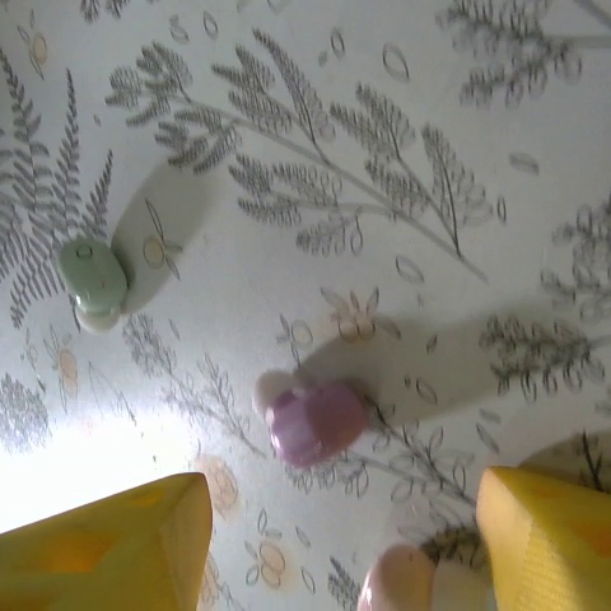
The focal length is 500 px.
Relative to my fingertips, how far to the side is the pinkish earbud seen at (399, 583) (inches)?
Right by 0.4 inches.

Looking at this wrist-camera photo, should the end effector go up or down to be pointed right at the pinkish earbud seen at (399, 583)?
Down.

